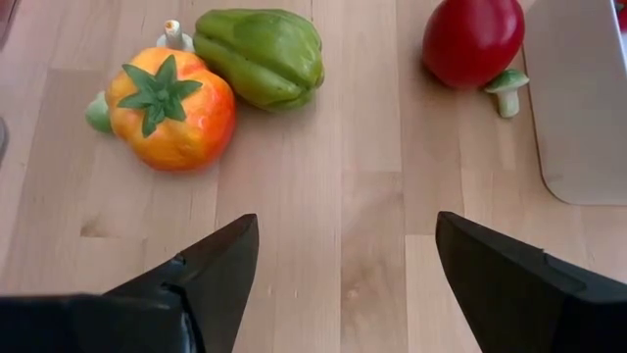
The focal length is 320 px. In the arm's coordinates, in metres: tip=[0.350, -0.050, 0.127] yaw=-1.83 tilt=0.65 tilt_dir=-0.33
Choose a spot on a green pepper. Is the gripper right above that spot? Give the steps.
Green pepper: at (261, 54)
Going straight down, the gripper lands at: (319, 254)
Error right in the image ≈ -0.041 m
Error up in the image ≈ 0.122 m
Image right, in the arm's axes = (cos(yaw), sin(yaw)) = (cos(-1.83), sin(-1.83)) = (-0.256, -0.967)
Image up, in the arm's axes = (-sin(yaw), cos(yaw)) = (0.967, -0.256)
Move = error right * image right + error up * image up = -0.041 * (-0.256, -0.967) + 0.122 * (0.967, -0.256) = (0.128, 0.008) m
Goal = tip + move = (0.350, -0.050) + (0.128, 0.008) = (0.478, -0.042) m
Distance to move = sqrt(0.128^2 + 0.008^2) = 0.128 m
Lined up (within 0.02 m)? 0.128 >= 0.02, so no
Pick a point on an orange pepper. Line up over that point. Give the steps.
Orange pepper: at (172, 108)
Going straight down, the gripper lands at: (319, 254)
Error right in the image ≈ -0.089 m
Error up in the image ≈ 0.079 m
Image right, in the arm's axes = (cos(yaw), sin(yaw)) = (cos(-1.83), sin(-1.83)) = (-0.256, -0.967)
Image up, in the arm's axes = (-sin(yaw), cos(yaw)) = (0.967, -0.256)
Move = error right * image right + error up * image up = -0.089 * (-0.256, -0.967) + 0.079 * (0.967, -0.256) = (0.099, 0.066) m
Goal = tip + move = (0.350, -0.050) + (0.099, 0.066) = (0.449, 0.016) m
Distance to move = sqrt(0.099^2 + 0.066^2) = 0.119 m
Already lined up (within 0.02 m)? 0.119 >= 0.02, so no
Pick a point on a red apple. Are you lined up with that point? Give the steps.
Red apple: at (473, 39)
Going straight down, the gripper lands at: (319, 254)
Error right in the image ≈ 0.104 m
Error up in the image ≈ 0.141 m
Image right, in the arm's axes = (cos(yaw), sin(yaw)) = (cos(-1.83), sin(-1.83)) = (-0.256, -0.967)
Image up, in the arm's axes = (-sin(yaw), cos(yaw)) = (0.967, -0.256)
Move = error right * image right + error up * image up = 0.104 * (-0.256, -0.967) + 0.141 * (0.967, -0.256) = (0.110, -0.137) m
Goal = tip + move = (0.350, -0.050) + (0.110, -0.137) = (0.460, -0.187) m
Distance to move = sqrt(0.110^2 + (-0.137)^2) = 0.176 m
Lined up (within 0.02 m)? 0.176 >= 0.02, so no
